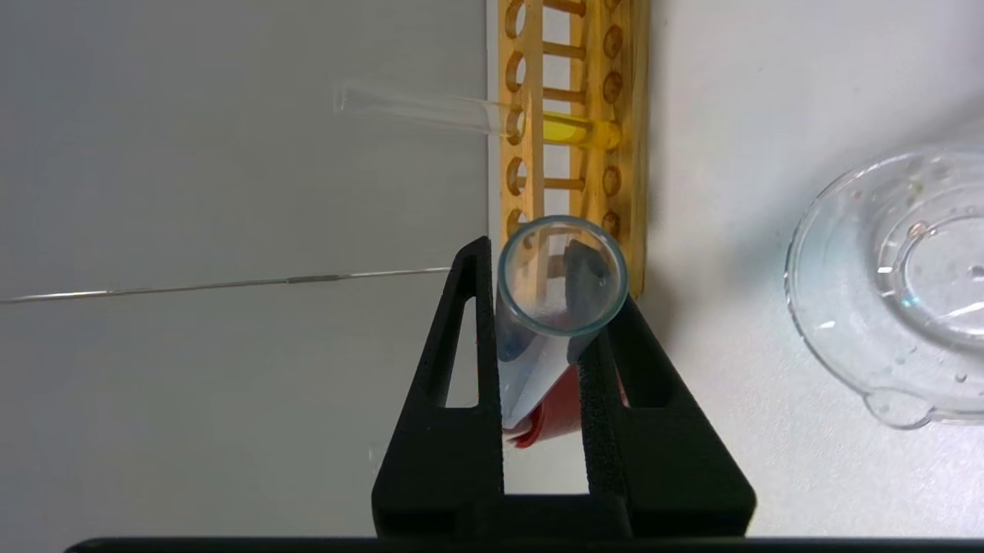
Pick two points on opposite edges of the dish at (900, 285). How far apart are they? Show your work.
Physical size ≈ 10.8 cm
Opposite edges: (884, 157), (884, 423)
Apparent size = 423 − 157 = 266 px
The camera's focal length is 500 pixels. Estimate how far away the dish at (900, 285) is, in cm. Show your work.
Distance from the camera = focal length × physical size / apparent size = 500 × 10.8 / 266 = 20.3 cm
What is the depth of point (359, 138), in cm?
44.8
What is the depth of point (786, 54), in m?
0.235
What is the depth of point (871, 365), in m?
0.208
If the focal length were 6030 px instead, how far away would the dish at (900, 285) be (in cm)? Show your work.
Distance from the camera = focal length × physical size / apparent size = 6030 × 10.8 / 266 = 244.8 cm
